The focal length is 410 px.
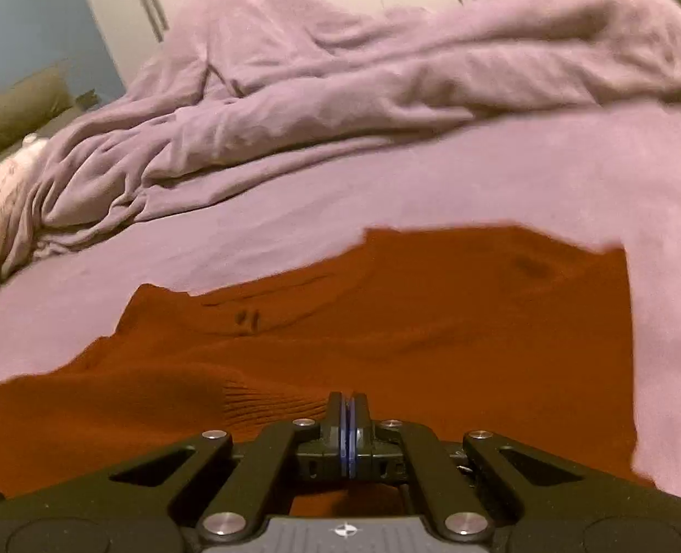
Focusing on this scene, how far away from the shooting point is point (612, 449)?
13.1 cm

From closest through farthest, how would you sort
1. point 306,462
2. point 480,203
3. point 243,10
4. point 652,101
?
point 306,462 < point 480,203 < point 652,101 < point 243,10

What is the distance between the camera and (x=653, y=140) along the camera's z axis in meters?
0.325

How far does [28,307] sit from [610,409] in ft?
2.413

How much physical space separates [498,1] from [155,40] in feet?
7.278

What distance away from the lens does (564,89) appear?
0.429 metres

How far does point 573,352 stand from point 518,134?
32.1 centimetres

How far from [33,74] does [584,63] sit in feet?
6.627

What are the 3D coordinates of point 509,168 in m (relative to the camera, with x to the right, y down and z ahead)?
(0.163, -0.107, 0.365)

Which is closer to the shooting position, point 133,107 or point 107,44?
point 133,107

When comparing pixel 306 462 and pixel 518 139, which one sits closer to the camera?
pixel 306 462

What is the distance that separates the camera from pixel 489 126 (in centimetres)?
46.0

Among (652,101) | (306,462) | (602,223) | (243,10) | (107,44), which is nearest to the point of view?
(306,462)

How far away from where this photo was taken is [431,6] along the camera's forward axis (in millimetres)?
1648

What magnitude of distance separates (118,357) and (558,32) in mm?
662

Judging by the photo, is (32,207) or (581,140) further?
(32,207)

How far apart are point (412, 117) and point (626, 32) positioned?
35.4 centimetres

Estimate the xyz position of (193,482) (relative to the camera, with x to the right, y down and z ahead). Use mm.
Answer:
(-28, 38, 66)

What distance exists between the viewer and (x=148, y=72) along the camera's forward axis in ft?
2.782

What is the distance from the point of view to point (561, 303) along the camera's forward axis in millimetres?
205

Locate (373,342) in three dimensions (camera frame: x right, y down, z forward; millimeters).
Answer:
(19, 38, 234)

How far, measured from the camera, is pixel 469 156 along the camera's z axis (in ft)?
1.349

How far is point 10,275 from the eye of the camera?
0.726 meters
